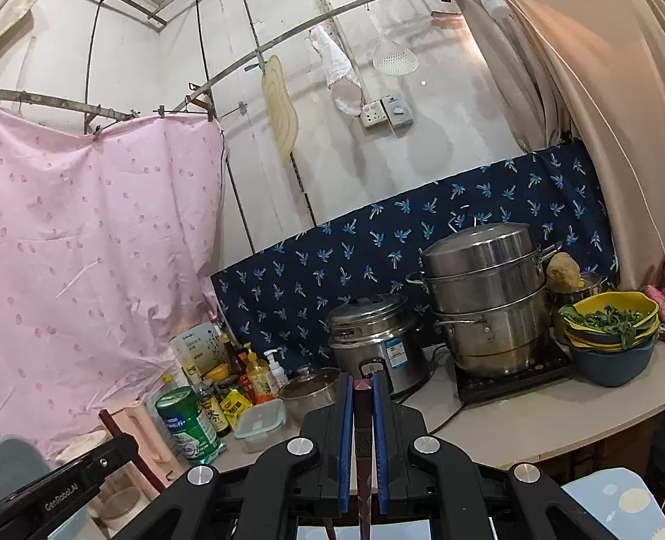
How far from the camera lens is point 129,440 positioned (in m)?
0.164

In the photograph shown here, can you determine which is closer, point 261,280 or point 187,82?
point 261,280

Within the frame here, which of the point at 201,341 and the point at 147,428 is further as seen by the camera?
the point at 201,341

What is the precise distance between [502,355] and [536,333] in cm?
9.5

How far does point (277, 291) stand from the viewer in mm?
1166

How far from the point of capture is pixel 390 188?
1.102 m

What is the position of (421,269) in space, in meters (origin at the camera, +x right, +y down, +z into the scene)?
(0.277, -0.004, 0.991)

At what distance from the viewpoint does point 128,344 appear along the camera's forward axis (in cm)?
79.7

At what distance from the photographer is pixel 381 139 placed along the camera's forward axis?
1090mm

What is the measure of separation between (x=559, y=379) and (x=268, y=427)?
0.719 metres

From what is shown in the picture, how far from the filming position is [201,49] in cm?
125.6

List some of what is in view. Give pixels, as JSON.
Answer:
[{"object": "blue cloud-print cloth", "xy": [623, 515]}]

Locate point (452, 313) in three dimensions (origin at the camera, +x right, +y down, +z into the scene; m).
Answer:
(0.258, 0.091, 0.660)

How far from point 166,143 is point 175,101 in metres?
0.409

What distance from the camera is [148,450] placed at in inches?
22.49

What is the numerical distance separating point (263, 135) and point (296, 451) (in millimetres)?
1317

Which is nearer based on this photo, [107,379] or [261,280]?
[107,379]

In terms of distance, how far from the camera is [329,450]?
75 millimetres
